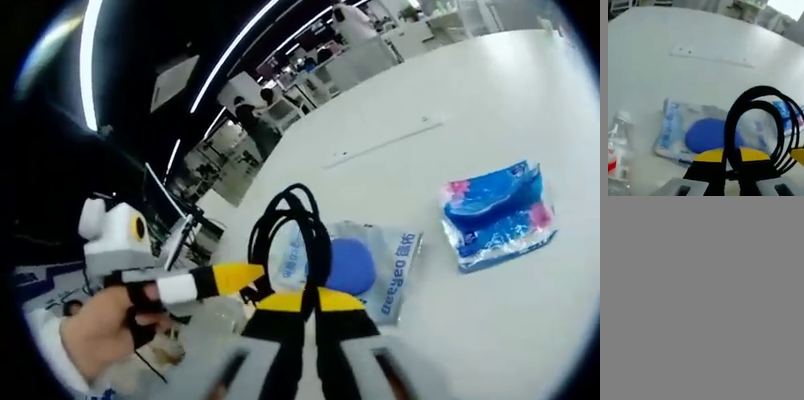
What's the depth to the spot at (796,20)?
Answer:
Close to 194.8 centimeters.
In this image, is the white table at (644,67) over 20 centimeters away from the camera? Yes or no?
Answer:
Yes.
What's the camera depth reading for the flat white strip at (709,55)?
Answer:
That's 40.3 centimeters.
